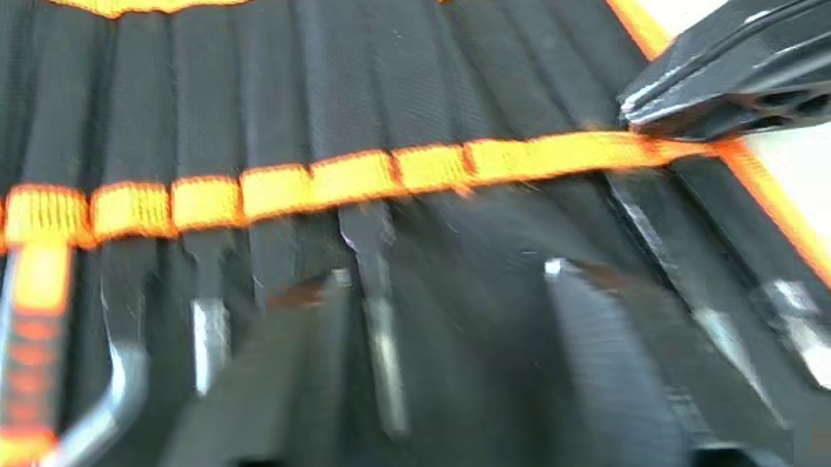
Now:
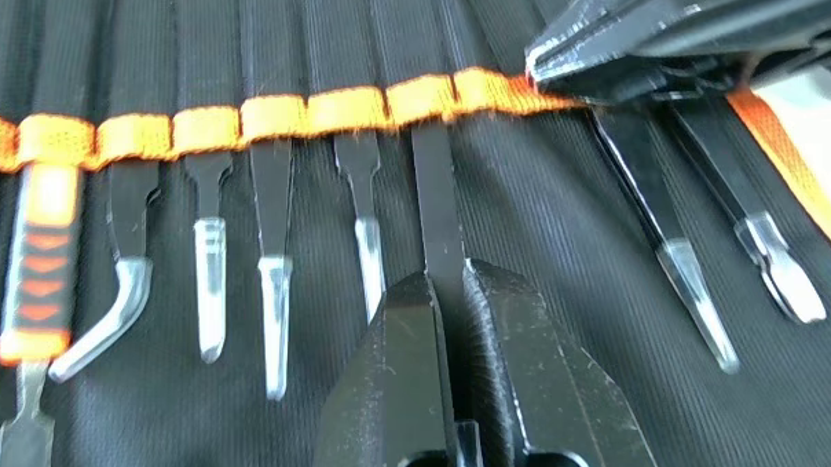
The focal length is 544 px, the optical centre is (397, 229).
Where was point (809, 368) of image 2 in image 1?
out of view
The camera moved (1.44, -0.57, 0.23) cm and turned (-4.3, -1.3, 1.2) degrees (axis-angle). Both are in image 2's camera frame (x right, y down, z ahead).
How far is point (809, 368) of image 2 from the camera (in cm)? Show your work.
Same point in image 1: out of view, so can't triangulate
Depth ≈ 10.4 cm
